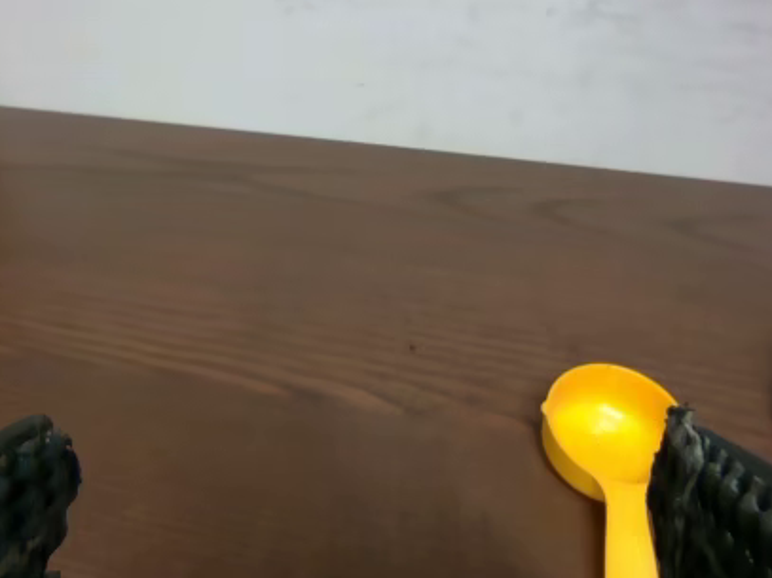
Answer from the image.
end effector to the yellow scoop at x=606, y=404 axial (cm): 18
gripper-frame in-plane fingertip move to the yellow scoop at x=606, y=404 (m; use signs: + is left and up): (-0.13, -0.15)
